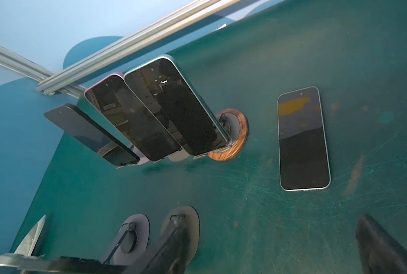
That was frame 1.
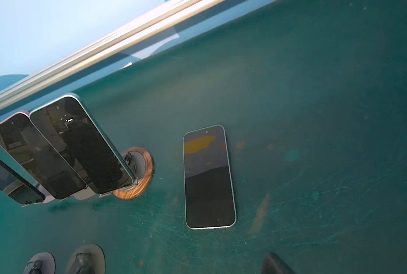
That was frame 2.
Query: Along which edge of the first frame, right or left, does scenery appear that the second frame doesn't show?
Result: left
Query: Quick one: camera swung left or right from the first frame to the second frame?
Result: right
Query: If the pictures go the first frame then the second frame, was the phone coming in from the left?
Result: no
